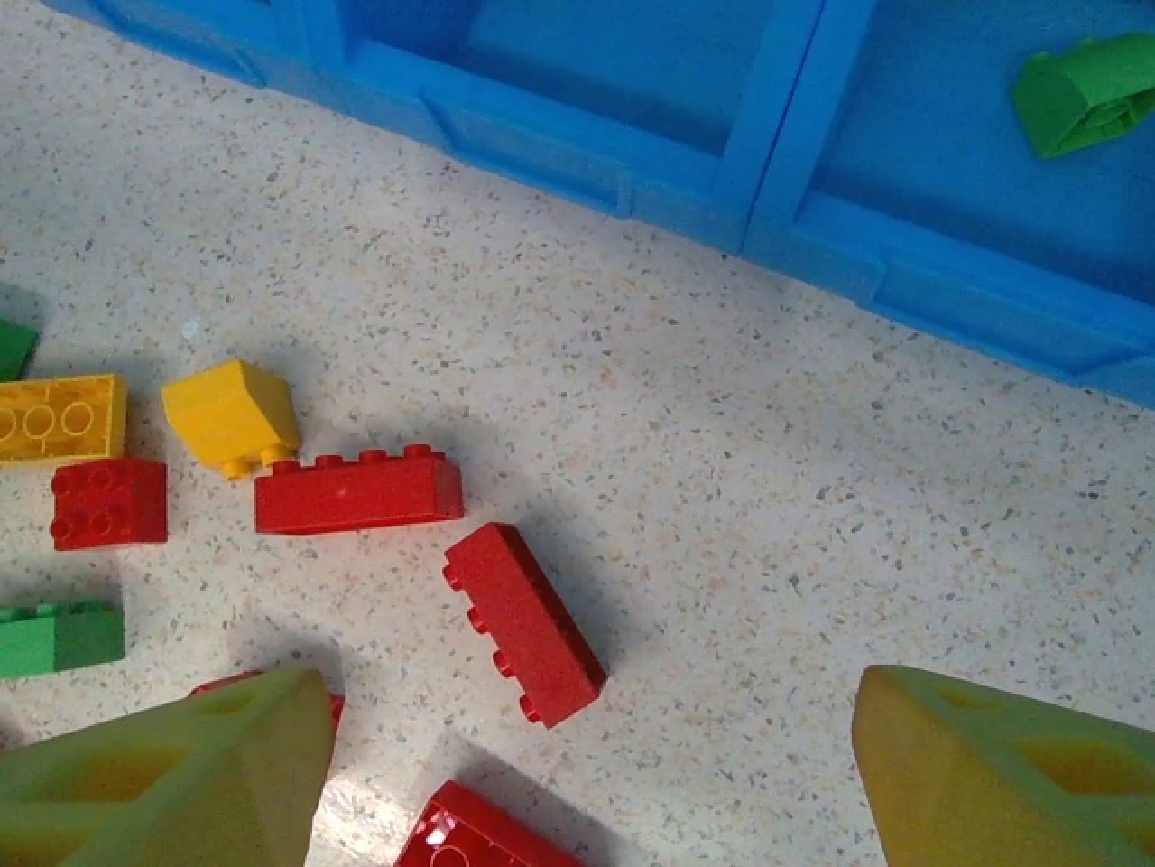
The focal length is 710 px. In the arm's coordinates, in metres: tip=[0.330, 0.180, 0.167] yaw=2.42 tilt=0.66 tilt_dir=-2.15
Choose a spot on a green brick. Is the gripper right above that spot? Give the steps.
Green brick: pixel (58, 636)
Going straight down, the gripper lands at: (638, 625)
Error right in the picture ~ -0.198 m
Error up in the picture ~ -0.002 m
Picture right, in the arm's axes = (cos(yaw), sin(yaw)) = (cos(2.42), sin(2.42)) = (-0.751, 0.661)
Picture up, in the arm's axes = (-sin(yaw), cos(yaw)) = (-0.661, -0.751)
Move = error right * picture right + error up * picture up = -0.198 * (-0.751, 0.661) + (-0.002) * (-0.661, -0.751) = (0.150, -0.129) m
Goal = tip + move = (0.330, 0.180) + (0.150, -0.129) = (0.480, 0.051) m
Distance to move = sqrt(0.150**2 + (-0.129)**2) = 0.198 m
Lined up (within 0.02 m)? 0.198 >= 0.02, so no
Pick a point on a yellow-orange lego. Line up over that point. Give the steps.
Yellow-orange lego: pixel (230, 410)
Going straight down, the gripper lands at: (638, 625)
Error right in the picture ~ -0.140 m
Error up in the picture ~ 0.074 m
Picture right, in the arm's axes = (cos(yaw), sin(yaw)) = (cos(2.42), sin(2.42)) = (-0.751, 0.661)
Picture up, in the arm's axes = (-sin(yaw), cos(yaw)) = (-0.661, -0.751)
Move = error right * picture right + error up * picture up = -0.140 * (-0.751, 0.661) + 0.074 * (-0.661, -0.751) = (0.056, -0.148) m
Goal = tip + move = (0.330, 0.180) + (0.056, -0.148) = (0.386, 0.032) m
Distance to move = sqrt(0.056**2 + (-0.148)**2) = 0.158 m
Lined up before the move (within 0.02 m)? 0.158 >= 0.02, so no
